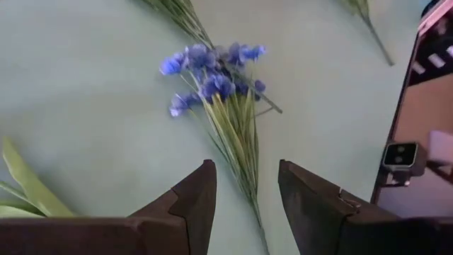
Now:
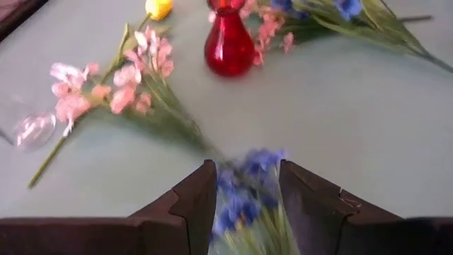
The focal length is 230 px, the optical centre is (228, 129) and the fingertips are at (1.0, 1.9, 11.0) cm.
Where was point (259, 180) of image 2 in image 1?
[236, 69]
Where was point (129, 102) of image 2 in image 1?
out of view
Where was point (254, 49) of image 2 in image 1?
out of view
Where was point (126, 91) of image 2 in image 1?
out of view
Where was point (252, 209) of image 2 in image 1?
[227, 89]
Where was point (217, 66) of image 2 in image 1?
out of view
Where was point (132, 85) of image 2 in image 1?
out of view
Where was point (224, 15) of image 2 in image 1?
out of view
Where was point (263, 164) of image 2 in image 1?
[242, 56]
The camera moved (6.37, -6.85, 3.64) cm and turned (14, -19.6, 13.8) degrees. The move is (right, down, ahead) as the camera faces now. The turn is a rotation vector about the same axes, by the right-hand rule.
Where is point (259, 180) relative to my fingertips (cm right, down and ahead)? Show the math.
Same point in image 1: (236, 69)
Lens distortion: small
Corrected for the turn = (236, 69) rotated by (-14, 19.6, -13.8) degrees = (308, 115)
Parallax in y = 115 - 180 = -65 px
Pixels from centre = 115 - 129 = -14 px
Depth = (focal length × move down - pixels from centre × move ahead) / parallax = (230 × (-6.85) - (-14) × 3.64) / (-65) = (-1575.5 - (-50.96)) / (-65) = -1524.54 / (-65) = 23.5 cm
Right of the camera = (x - centre x) × depth / focal length = (259 - 228) × 23.5 / 230 = 3.2 cm
Down from the camera = (y - centre y) × depth / focal length = (180 - 129) × 23.5 / 230 = 5.2 cm
Offset = (right, down, depth) - fingertips = (3.2, 5.2, 23.5) - (1.0, 1.9, 11.0) = (2.2, 3.3, 12.5) cm
Between the fingers? no
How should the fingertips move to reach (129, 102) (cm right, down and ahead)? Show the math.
Same point in image 1: out of view, so can't triangulate
Depth ≈ 28.9 cm
Right of the camera ≈ -12.6 cm
Down from the camera ≈ -3.4 cm
Offset = (right, down, depth) - fingertips = (-12.6, -3.4, 28.9) - (1.0, 1.9, 11.0) = (-13.6, -5.3, 17.9) cm
Between the fingers? no
